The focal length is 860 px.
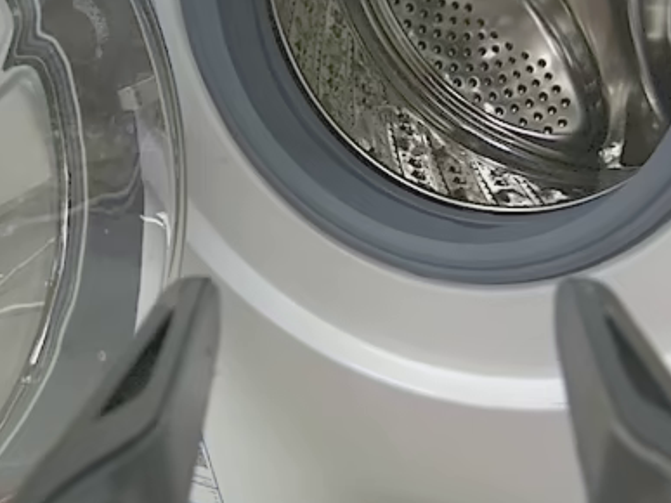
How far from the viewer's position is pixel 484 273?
525mm

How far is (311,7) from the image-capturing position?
82.3cm

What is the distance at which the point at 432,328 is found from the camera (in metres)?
0.57

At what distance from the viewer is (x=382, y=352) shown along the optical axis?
0.59 meters

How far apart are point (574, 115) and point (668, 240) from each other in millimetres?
410

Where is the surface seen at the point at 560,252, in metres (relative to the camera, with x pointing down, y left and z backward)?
(0.000, -0.129, -0.489)

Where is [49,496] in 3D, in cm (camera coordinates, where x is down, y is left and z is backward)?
(2.2, 2.6, -7.9)

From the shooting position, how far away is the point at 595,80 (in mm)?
818

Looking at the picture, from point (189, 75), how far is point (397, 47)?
0.39 metres

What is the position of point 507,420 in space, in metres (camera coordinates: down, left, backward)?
(0.108, -0.110, -0.548)

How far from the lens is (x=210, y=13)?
543 millimetres

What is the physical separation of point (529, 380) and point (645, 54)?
0.40 meters

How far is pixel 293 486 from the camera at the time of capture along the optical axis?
695mm

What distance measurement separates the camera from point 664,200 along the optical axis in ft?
1.46

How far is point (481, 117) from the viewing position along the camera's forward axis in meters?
0.89

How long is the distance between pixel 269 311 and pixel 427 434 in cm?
14.1
